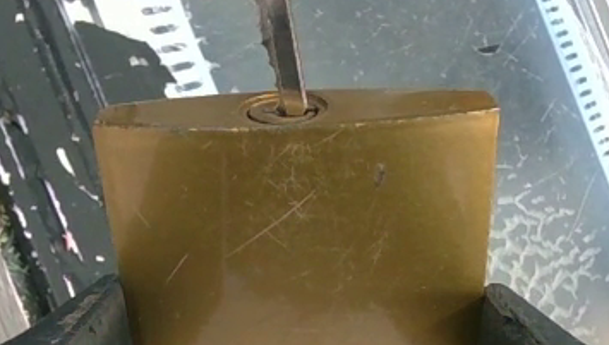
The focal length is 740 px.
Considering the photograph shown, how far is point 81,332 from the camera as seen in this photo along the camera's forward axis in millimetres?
111

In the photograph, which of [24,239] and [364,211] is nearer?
[364,211]

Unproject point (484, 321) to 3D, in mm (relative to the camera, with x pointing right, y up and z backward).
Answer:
(31, -26, -127)

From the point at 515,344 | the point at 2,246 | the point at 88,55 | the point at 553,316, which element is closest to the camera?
the point at 515,344

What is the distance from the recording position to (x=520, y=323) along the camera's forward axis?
11.5 cm

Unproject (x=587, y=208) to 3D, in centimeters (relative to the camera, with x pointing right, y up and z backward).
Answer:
(22.7, -2.9, -59.2)

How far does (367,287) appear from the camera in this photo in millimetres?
128

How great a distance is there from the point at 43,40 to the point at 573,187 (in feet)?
1.362

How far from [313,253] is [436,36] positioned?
1.424 feet

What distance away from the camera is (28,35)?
359mm

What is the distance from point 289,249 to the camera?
0.124 meters

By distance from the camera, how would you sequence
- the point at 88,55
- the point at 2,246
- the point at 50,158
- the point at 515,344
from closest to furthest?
the point at 515,344
the point at 2,246
the point at 50,158
the point at 88,55

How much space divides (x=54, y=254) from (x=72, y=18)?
0.391 feet

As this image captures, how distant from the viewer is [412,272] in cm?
12.7

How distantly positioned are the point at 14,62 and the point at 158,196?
10.27 inches

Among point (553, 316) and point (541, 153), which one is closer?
point (553, 316)

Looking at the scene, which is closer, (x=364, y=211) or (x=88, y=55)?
(x=364, y=211)

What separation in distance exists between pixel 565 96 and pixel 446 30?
13.9 cm

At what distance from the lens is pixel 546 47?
2.016 ft

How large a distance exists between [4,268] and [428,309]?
0.815ft

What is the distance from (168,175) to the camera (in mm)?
120

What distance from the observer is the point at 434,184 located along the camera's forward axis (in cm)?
12.1

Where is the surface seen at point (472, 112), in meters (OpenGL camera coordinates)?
(0.027, 0.009, -0.118)
